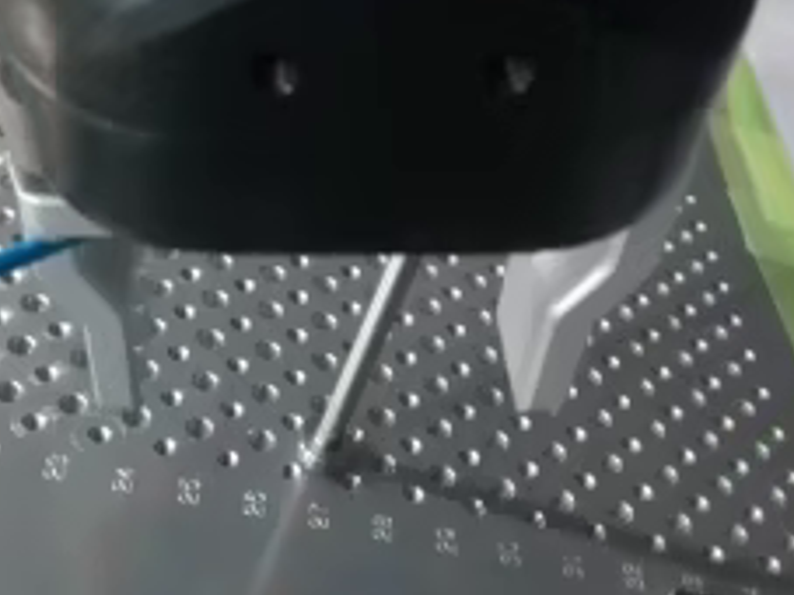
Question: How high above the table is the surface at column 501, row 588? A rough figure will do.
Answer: Relative to the table, the height of the surface at column 501, row 588 is 0 cm.

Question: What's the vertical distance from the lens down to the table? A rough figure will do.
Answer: The camera is 25 cm above the table.

